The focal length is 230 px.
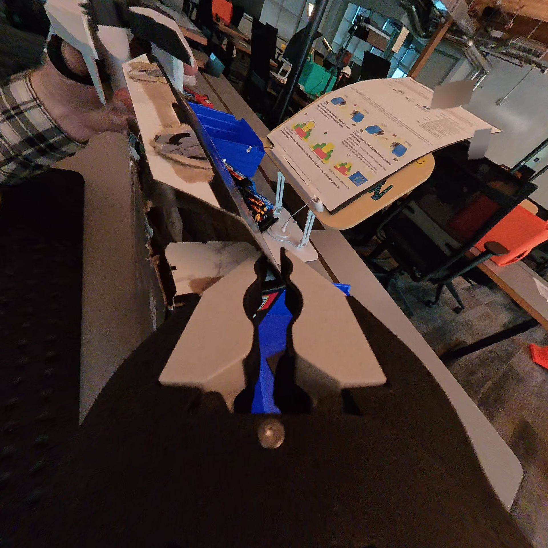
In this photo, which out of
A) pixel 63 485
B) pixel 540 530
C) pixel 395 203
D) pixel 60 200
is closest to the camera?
pixel 63 485

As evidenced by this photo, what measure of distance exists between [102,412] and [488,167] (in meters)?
1.473

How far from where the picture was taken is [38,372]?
254 millimetres

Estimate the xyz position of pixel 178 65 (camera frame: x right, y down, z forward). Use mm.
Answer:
(-84, -182, 201)

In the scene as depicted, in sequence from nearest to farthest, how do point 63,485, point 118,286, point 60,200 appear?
point 63,485, point 118,286, point 60,200

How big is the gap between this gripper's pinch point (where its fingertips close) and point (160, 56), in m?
0.214

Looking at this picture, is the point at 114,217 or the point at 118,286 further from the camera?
the point at 114,217

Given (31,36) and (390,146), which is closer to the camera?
(390,146)

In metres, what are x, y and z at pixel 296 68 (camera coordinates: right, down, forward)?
(0.104, -0.926, 1.037)

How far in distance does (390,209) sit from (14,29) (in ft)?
13.330

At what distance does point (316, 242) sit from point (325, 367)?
641 mm

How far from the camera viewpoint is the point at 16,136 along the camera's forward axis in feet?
0.885

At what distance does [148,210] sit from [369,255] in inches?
88.96

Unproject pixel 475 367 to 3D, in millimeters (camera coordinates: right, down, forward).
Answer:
(1601, 741, 1823)

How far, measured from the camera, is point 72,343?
0.925 feet

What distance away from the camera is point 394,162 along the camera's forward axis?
1.429ft

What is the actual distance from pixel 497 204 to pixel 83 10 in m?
1.417

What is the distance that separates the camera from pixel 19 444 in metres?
0.217

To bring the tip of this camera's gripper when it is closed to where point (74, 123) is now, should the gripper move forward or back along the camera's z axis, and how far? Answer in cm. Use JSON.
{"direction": "forward", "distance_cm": 12.1}

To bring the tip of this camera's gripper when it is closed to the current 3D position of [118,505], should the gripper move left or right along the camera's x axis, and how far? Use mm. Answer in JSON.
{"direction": "left", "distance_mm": 27}

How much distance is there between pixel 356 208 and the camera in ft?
1.438

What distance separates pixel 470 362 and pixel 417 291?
672 mm

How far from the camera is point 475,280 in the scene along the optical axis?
72.26 inches

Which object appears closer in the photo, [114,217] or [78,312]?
[78,312]

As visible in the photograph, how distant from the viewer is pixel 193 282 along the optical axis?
121 mm

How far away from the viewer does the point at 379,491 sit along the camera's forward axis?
42 mm

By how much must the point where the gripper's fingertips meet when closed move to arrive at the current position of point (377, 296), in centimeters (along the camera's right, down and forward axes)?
(28.4, 7.6, 48.2)
